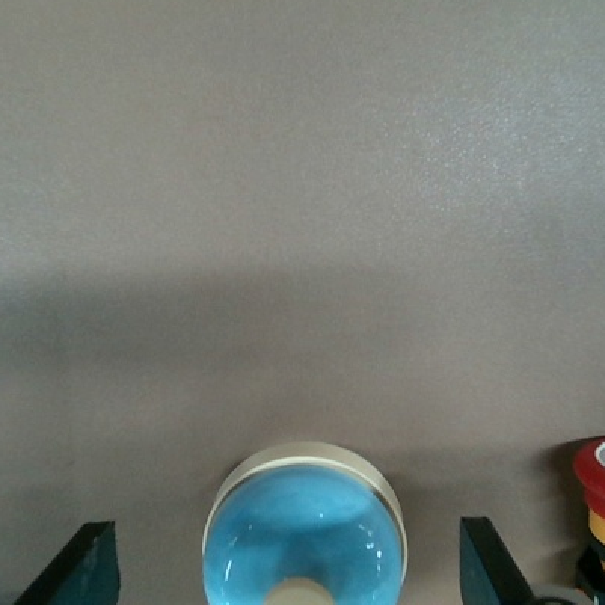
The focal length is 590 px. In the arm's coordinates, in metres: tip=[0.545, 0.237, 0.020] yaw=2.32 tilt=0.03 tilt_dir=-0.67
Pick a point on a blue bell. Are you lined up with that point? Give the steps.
Blue bell: pixel (305, 557)
Spot straight below the gripper: (287, 530)
Gap right in the image ≈ 0.006 m
Gap up in the image ≈ -0.004 m
Image right, in the arm's axes = (cos(yaw), sin(yaw)) = (cos(2.32), sin(2.32)) = (-0.681, 0.732)
Image up, in the arm's axes = (-sin(yaw), cos(yaw)) = (-0.732, -0.681)
Move = gap right * image right + gap up * image up = 0.006 * (-0.681, 0.732) + (-0.004) * (-0.732, -0.681) = (-0.001, 0.007) m
Goal = tip + move = (0.545, 0.237) + (-0.001, 0.007) = (0.544, 0.244) m
Length of the move = sqrt((-0.001)^2 + 0.007^2) = 0.007 m
Lined up (within 0.02 m)? 0.007 < 0.02, so yes
